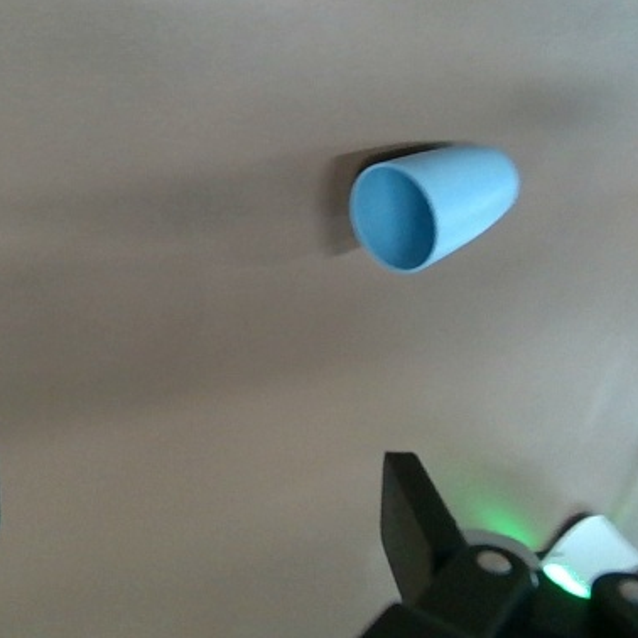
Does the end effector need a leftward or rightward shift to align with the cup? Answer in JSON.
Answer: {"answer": "right"}
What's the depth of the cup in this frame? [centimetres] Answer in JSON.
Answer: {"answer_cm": 48.4}
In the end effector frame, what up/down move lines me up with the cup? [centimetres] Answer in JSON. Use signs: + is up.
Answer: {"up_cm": 6.4}
